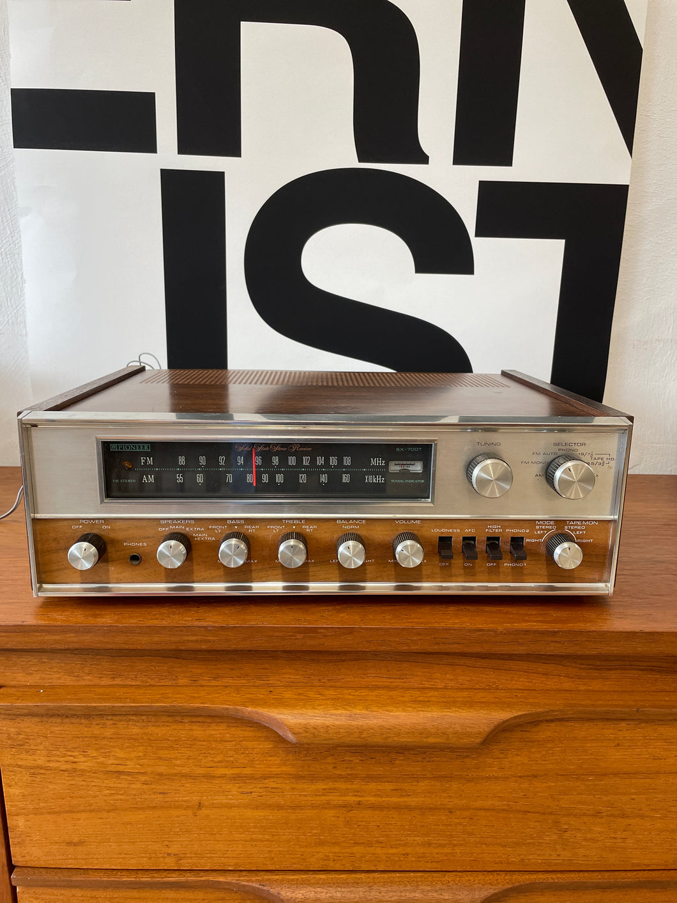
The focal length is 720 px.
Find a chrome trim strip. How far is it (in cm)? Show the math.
Position in the image: (314, 590)
Opposite edges: (39, 590), (607, 590)
Apparent size = 607 - 39 = 568 px
Physical size ~ 39.6 cm
Depth = focal length * physical size / apparent size = 720 * 39.6 / 568 = 50.2 cm
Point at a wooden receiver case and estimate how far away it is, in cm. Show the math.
Position in the image: (321, 484)
Opposite edges: (23, 480), (624, 489)
Apparent size = sqrt((624 - 23)**2 + (489 - 480)**2) = 601 px
Physical size ~ 40.9 cm
Depth = focal length * physical size / apparent size = 720 * 40.9 / 601 = 49.0 cm
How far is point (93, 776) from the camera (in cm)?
49.1
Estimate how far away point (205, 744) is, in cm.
48.9
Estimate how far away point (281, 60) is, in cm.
72.7
